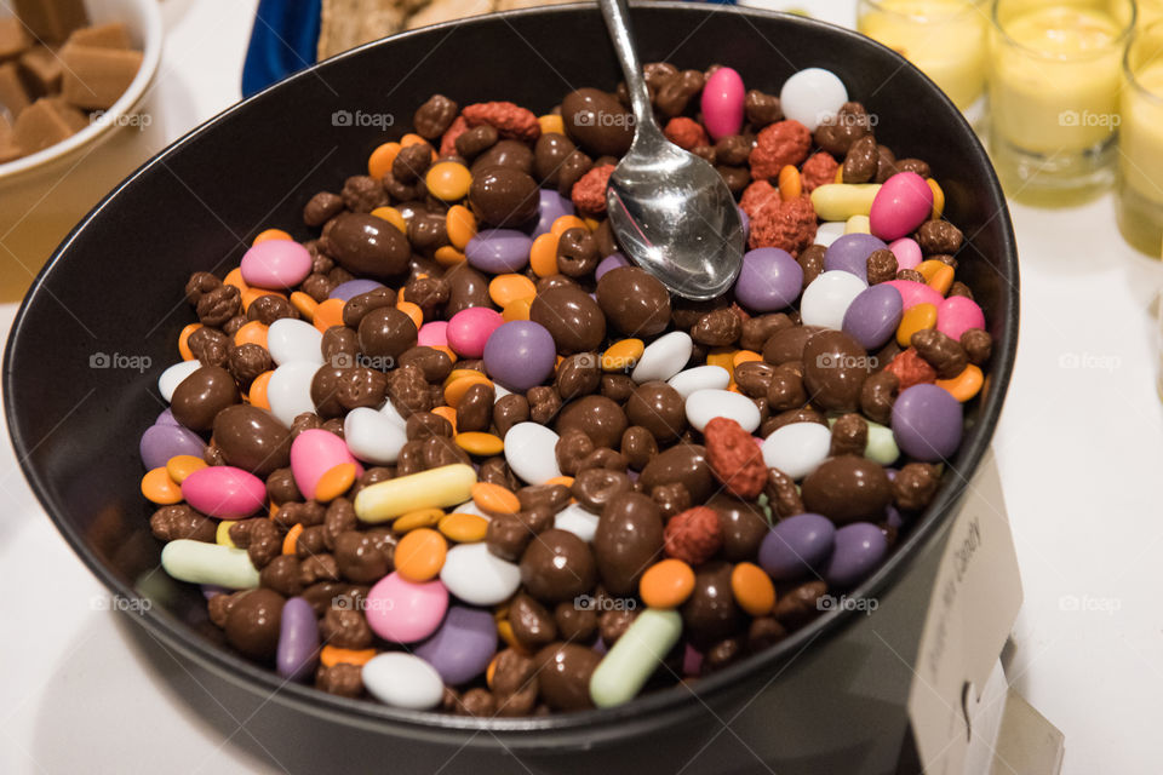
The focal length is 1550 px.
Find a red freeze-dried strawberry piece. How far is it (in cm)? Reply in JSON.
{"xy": [504, 120], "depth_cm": 49.5}
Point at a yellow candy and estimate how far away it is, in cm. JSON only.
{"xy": [416, 493], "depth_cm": 40.6}
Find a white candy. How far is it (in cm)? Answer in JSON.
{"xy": [721, 408], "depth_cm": 42.5}
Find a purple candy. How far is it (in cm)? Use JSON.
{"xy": [297, 641], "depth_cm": 38.9}
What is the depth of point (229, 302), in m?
0.473
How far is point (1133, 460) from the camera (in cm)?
47.8
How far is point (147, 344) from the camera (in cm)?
46.6
